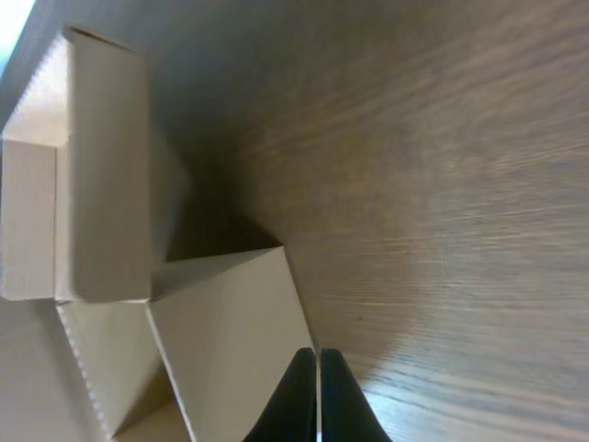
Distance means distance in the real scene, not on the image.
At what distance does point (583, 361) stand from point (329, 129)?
0.162m

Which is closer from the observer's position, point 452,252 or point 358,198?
point 452,252

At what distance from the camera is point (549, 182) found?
150 mm

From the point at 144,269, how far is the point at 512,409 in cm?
19.5

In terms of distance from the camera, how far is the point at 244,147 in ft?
0.906

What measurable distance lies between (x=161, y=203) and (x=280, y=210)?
164mm

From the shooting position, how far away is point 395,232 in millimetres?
209

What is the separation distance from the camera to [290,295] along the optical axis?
27.0 centimetres

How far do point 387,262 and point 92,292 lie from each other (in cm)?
14.6

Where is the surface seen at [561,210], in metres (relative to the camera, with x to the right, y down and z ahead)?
(0.106, -0.004, 0.150)

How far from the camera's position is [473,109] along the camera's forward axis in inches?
6.43

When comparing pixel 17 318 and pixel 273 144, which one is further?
pixel 17 318

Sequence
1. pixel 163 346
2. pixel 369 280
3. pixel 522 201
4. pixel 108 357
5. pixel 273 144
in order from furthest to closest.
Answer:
pixel 108 357
pixel 273 144
pixel 369 280
pixel 163 346
pixel 522 201

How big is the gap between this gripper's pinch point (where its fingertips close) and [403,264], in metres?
0.128

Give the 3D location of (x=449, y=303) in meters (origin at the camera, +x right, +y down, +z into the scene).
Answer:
(0.079, 0.042, 0.197)

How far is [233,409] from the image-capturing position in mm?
223

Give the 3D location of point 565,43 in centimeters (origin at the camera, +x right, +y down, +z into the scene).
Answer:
(9.7, -6.4, 13.5)

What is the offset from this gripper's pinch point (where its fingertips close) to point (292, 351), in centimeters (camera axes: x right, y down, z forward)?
(-0.7, 5.2, 16.9)

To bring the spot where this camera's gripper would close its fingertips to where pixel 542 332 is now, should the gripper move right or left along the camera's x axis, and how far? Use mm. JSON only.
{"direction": "right", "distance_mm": 104}

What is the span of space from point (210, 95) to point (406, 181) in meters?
0.162

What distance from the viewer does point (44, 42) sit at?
0.474m

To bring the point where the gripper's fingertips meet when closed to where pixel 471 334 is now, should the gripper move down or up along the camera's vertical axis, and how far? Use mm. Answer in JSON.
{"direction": "down", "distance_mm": 22}

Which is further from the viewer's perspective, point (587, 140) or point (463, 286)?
point (463, 286)

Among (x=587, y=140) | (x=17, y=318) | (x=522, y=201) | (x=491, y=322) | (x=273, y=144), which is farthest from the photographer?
(x=17, y=318)

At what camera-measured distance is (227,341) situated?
0.230 meters

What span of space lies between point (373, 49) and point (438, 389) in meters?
0.184

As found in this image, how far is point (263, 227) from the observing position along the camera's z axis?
11.28 inches
